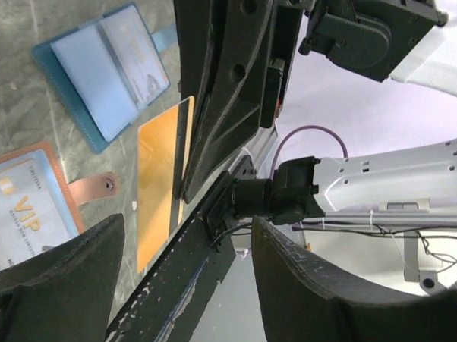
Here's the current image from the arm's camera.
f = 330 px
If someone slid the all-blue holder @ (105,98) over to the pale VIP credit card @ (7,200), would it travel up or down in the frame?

down

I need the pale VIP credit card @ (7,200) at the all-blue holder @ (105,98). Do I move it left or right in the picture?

right

